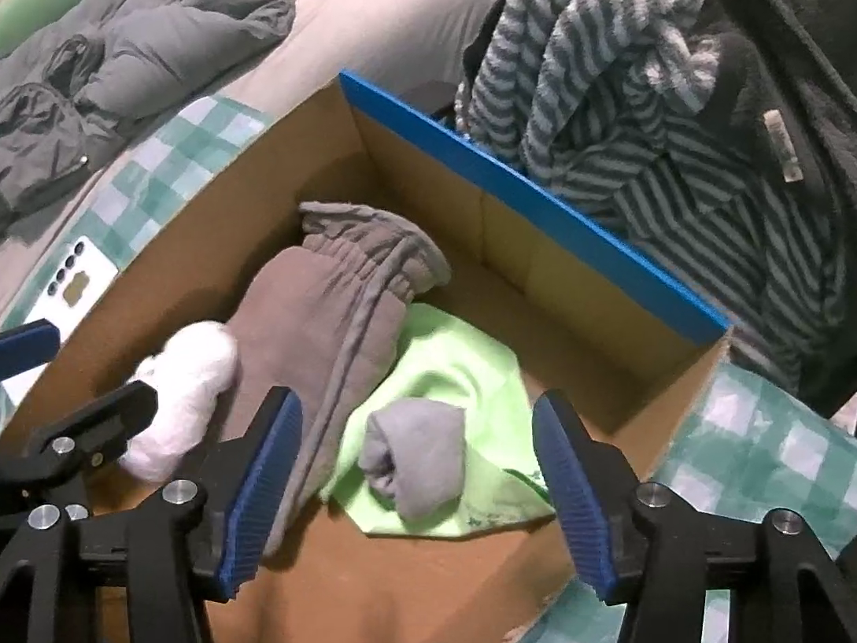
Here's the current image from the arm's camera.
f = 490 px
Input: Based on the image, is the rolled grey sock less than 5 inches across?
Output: Yes.
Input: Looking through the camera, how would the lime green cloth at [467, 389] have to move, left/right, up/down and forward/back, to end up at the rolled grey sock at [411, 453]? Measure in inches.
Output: 1 left / 1 down / 2 back
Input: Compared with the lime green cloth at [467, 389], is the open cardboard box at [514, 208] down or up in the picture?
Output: up
